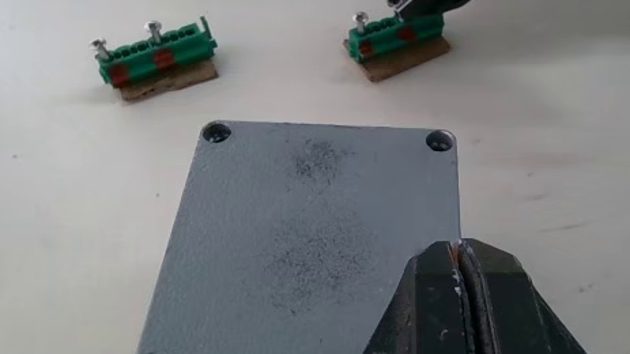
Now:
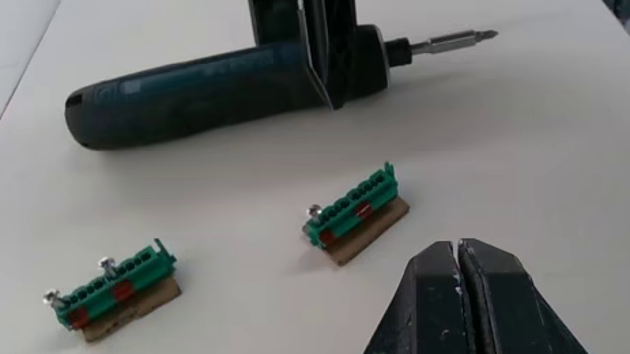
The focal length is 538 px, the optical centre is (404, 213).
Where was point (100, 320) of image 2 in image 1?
[138, 83]
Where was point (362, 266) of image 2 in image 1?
[396, 89]
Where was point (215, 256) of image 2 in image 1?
[255, 53]
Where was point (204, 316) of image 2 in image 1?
[238, 101]
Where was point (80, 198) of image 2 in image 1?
out of view
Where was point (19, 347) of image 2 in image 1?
[58, 95]
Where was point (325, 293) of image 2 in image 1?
[356, 104]
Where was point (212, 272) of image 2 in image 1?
[251, 66]
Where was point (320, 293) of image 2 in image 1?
[351, 103]
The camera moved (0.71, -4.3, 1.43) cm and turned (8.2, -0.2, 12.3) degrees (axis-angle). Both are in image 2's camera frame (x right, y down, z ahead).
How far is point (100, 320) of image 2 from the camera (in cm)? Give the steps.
In image 1: (138, 83)
Lens distortion: small
Corrected for the turn = (138, 83) rotated by (-8.2, 0.2, -12.3) degrees = (132, 220)
Disparity in y = 220 - 320 = -100 px
Pixels from centre = 220 - 213 = 7 px
Depth = (focal length · move down - pixels from centre · move ahead) / disparity = (538 · (-4.3) - 7 · 1.43) / (-100) = (-2313.4 - 10.01) / (-100) = -2323.41 / (-100) = 23.2 cm
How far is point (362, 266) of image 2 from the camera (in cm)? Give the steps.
In image 1: (396, 89)
Lens distortion: small
Corrected for the turn = (396, 89) rotated by (-8.2, 0.2, -12.3) degrees = (380, 172)
Disparity in y = 172 - 266 = -94 px
Pixels from centre = 172 - 213 = -41 px
Depth = (focal length · move down - pixels from centre · move ahead) / disparity = (538 · (-4.3) - (-41) · 1.43) / (-94) = (-2313.4 - (-58.63)) / (-94) = -2254.77 / (-94) = 24.0 cm
